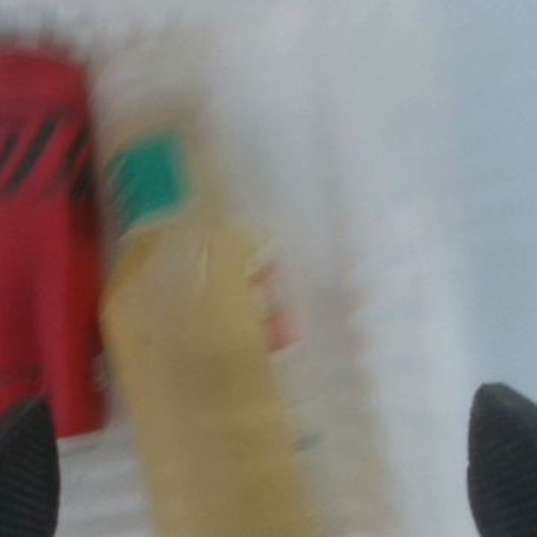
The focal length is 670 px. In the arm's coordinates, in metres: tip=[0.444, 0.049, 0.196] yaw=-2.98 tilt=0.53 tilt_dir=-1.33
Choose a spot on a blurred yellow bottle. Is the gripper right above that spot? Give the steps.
Blurred yellow bottle: at (202, 373)
Spot straight below the gripper: (274, 402)
Error right in the image ≈ -0.023 m
Error up in the image ≈ 0.011 m
Image right, in the arm's axes = (cos(yaw), sin(yaw)) = (cos(-2.98), sin(-2.98)) = (-0.987, -0.161)
Image up, in the arm's axes = (-sin(yaw), cos(yaw)) = (0.161, -0.987)
Move = error right · image right + error up · image up = -0.023 · (-0.987, -0.161) + 0.011 · (0.161, -0.987) = (0.024, -0.007) m
New position = tip + move = (0.444, 0.049) + (0.024, -0.007) = (0.468, 0.042) m
Length of the move = √(0.024² + (-0.007)²) = 0.025 m
Lined up (within 0.02 m)? 0.025 ≥ 0.02, so no
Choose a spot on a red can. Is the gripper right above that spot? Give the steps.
Red can: at (23, 254)
Spot straight below the gripper: (274, 402)
Error right in the image ≈ -0.091 m
Error up in the image ≈ 0.057 m
Image right, in the arm's axes = (cos(yaw), sin(yaw)) = (cos(-2.98), sin(-2.98)) = (-0.987, -0.161)
Image up, in the arm's axes = (-sin(yaw), cos(yaw)) = (0.161, -0.987)
Move = error right · image right + error up · image up = -0.091 · (-0.987, -0.161) + 0.057 · (0.161, -0.987) = (0.099, -0.042) m
New position = tip + move = (0.444, 0.049) + (0.099, -0.042) = (0.543, 0.007) m
Length of the move = √(0.099² + (-0.042)²) = 0.108 m
Lined up (within 0.02 m)? 0.108 ≥ 0.02, so no
